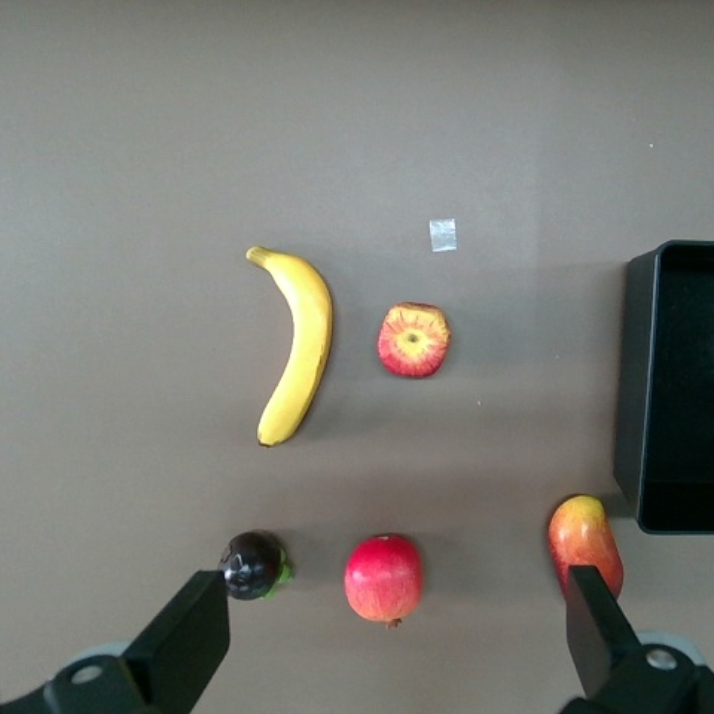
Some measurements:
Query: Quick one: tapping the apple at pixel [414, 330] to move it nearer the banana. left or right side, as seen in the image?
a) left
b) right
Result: b
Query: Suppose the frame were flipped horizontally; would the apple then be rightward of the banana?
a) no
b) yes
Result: a
